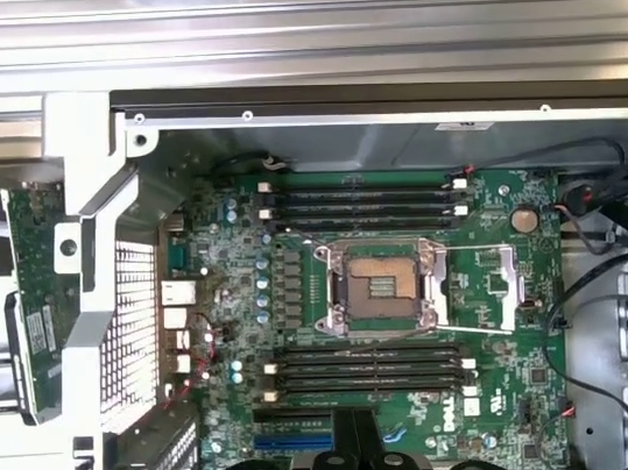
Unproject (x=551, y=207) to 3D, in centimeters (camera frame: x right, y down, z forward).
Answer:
(18.7, -2.2, 35.9)

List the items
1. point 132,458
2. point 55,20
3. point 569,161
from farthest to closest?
point 55,20 > point 569,161 > point 132,458

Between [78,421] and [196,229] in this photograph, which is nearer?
[78,421]

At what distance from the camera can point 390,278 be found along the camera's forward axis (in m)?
0.36

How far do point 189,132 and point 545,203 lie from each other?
0.28 meters

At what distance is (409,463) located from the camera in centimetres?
10.3

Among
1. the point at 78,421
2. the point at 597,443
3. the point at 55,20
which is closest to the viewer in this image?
the point at 78,421

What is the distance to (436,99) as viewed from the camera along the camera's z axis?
0.701 ft

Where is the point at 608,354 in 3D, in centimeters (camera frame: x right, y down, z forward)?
(23.9, 9.7, 36.2)

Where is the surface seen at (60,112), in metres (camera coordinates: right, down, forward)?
(-0.117, -0.057, 0.213)

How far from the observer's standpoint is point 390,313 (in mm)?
352

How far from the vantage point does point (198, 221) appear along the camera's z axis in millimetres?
362

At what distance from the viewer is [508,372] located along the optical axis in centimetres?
35.0

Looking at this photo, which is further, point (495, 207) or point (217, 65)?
point (217, 65)

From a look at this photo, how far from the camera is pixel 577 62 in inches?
15.07

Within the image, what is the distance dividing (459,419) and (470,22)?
325 mm

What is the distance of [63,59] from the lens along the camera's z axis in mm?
393

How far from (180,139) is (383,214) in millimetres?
169

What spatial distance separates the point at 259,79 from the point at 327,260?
0.16m

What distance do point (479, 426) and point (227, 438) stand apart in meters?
0.20

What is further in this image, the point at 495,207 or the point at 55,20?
the point at 55,20

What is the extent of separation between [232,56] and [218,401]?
0.928 feet

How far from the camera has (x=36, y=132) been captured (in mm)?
389
